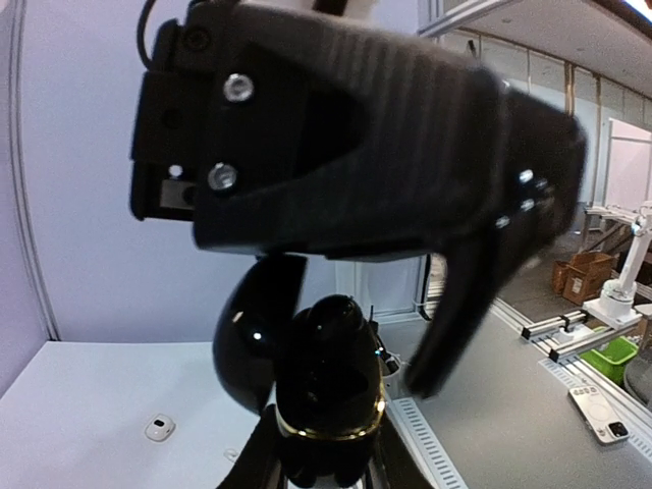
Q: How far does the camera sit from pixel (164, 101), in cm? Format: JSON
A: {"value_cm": 8.4}
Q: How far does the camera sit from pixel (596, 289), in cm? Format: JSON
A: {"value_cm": 240.7}
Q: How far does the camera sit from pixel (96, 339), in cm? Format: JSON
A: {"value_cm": 77.7}
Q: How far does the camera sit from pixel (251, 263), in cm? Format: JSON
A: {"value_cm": 80.5}
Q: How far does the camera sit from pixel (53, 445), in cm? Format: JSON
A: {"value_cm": 39.7}
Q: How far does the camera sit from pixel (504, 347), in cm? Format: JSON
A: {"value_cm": 72.6}
